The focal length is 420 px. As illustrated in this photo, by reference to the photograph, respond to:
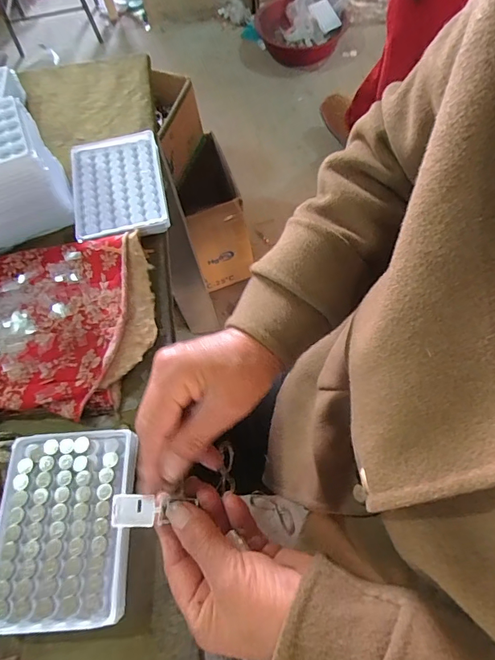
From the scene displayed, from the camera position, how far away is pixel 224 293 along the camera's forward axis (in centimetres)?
122.5

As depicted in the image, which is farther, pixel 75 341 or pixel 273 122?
pixel 273 122

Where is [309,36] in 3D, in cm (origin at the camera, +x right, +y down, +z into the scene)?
(24.2, -115.1, 161.1)

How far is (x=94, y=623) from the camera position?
11.10 inches

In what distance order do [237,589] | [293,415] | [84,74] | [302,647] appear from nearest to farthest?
[302,647], [237,589], [293,415], [84,74]

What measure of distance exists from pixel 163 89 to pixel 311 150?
26.13 inches

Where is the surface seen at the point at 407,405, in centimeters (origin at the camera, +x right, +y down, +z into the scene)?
(7.8, 3.7, 20.2)

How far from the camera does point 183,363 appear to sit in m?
0.271

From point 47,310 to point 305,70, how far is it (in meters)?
1.653

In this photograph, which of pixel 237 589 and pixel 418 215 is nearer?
pixel 418 215

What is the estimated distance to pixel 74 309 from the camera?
39.7 centimetres

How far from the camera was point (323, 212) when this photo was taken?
0.323 meters

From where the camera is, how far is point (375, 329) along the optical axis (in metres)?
0.215

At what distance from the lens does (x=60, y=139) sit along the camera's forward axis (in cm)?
51.4

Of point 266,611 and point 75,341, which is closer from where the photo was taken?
point 266,611

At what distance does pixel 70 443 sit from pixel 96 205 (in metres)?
0.245

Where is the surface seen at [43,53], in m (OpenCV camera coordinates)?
(-0.899, -1.221, 1.859)

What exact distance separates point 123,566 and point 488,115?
34.2 centimetres

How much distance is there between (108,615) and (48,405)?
164 millimetres

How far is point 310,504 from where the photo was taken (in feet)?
1.257

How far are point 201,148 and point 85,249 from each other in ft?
2.486

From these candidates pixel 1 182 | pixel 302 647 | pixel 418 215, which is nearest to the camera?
pixel 418 215

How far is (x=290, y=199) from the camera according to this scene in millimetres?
1375
